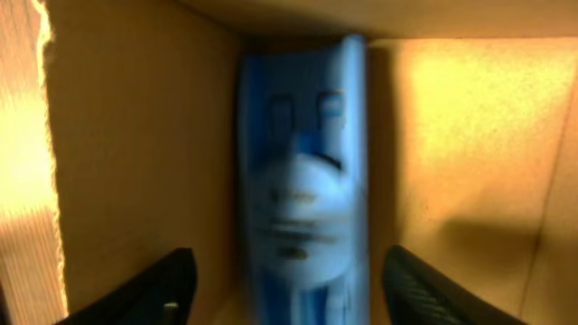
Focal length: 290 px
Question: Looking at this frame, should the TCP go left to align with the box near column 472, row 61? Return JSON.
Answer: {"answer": false}

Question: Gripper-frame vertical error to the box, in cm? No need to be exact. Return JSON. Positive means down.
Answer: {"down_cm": -6}

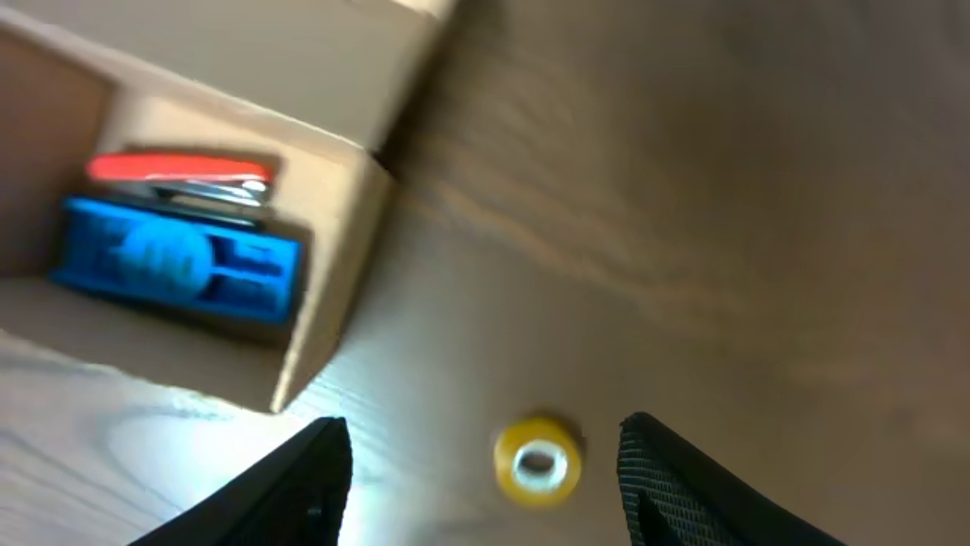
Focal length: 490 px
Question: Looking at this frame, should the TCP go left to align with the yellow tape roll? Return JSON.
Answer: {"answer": false}

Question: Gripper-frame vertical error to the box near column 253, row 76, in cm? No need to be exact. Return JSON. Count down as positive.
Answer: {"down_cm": -6}

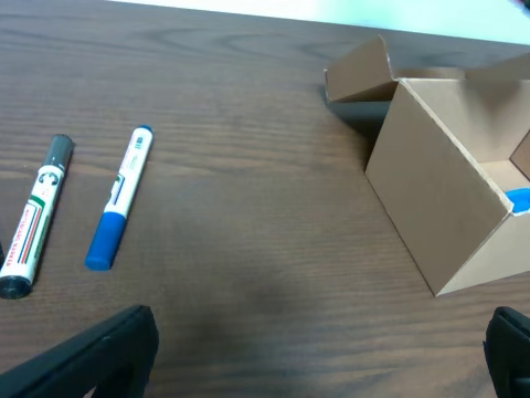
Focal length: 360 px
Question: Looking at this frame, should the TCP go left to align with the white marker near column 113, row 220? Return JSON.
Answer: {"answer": true}

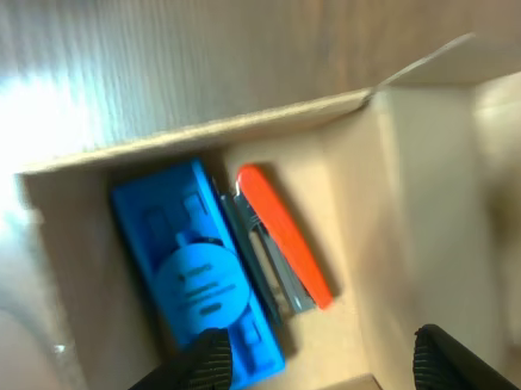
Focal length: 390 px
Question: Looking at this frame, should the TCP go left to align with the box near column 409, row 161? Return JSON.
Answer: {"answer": false}

